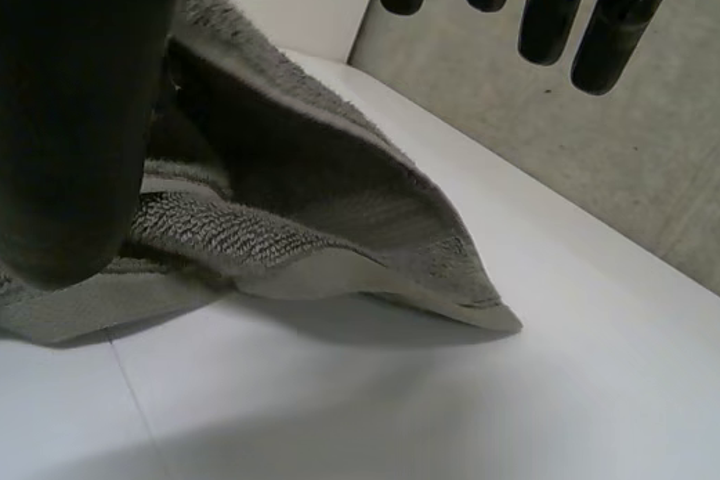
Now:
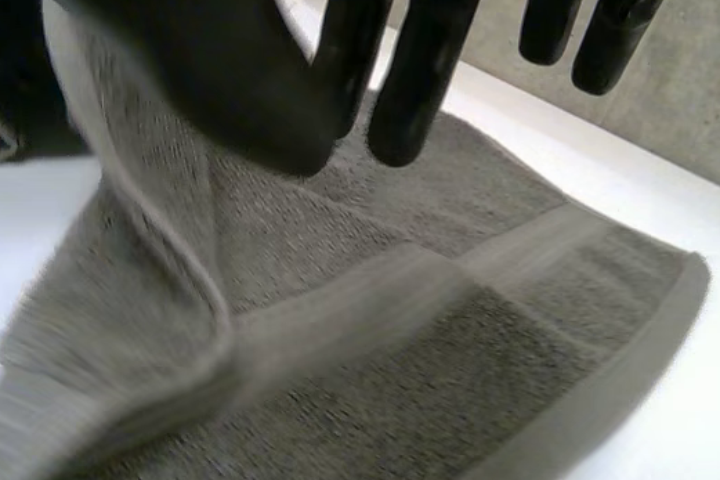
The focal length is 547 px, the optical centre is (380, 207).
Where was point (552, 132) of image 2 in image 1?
[606, 261]
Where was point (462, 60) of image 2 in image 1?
[505, 158]
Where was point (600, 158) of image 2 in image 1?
[665, 303]
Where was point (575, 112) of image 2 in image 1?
[633, 237]
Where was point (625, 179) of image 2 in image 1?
[697, 337]
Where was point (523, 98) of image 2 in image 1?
[572, 214]
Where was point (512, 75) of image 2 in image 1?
[560, 183]
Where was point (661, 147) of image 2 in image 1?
out of view
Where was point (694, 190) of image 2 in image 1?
out of view
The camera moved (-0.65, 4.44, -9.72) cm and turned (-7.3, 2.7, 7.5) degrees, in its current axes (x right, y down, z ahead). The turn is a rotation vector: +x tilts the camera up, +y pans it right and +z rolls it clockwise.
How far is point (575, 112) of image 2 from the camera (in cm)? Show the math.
In image 1: (633, 237)
Lens distortion: small
With the camera's turn undone = (633, 237) rotated by (7.3, -2.7, -7.5) degrees = (601, 136)
Parallax in x = 601 - 575 = 26 px
Pixels from centre = 601 - 380 = 221 px
Depth = (focal length · move right - pixels from centre · move ahead) / parallax = (547 · (-0.65) - 221 · (-9.72)) / 26 = (-355.55 - (-2148.12)) / 26 = 1792.57 / 26 = 68.9 cm
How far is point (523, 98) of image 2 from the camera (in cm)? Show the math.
In image 1: (572, 214)
Lens distortion: small
With the camera's turn undone = (572, 214) rotated by (7.3, -2.7, -7.5) degrees = (540, 121)
Parallax in y = 121 - 98 = 23 px
Pixels from centre = 121 - 207 = -86 px
Depth = (focal length · move down - pixels from centre · move ahead) / parallax = (547 · 4.44 - (-86) · (-9.72)) / 23 = (2428.68 - 835.92) / 23 = 1592.76 / 23 = 69.3 cm
